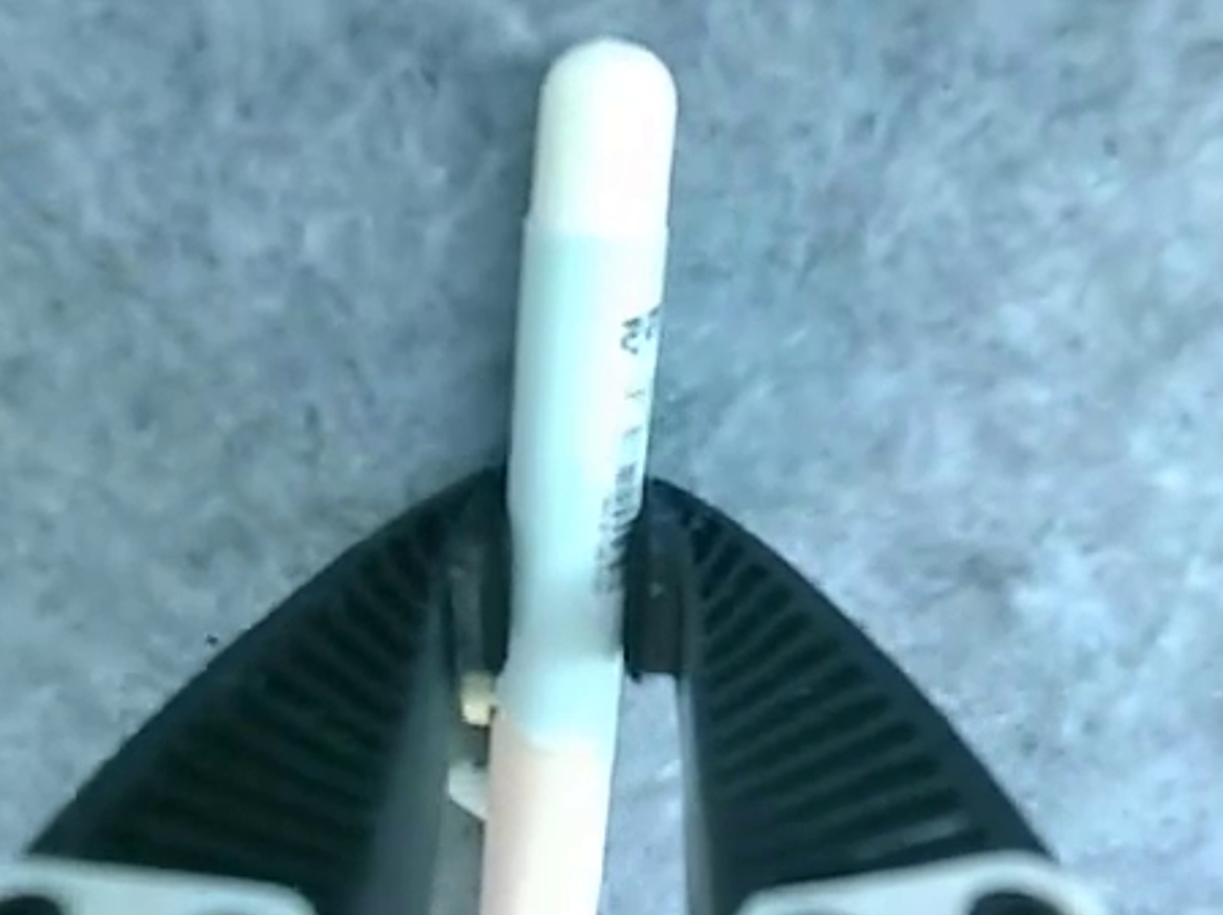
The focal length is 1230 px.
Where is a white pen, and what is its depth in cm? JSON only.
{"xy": [608, 102], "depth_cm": 10.0}
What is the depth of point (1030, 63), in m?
0.10
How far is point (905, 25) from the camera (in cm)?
10.2
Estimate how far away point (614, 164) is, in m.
0.10
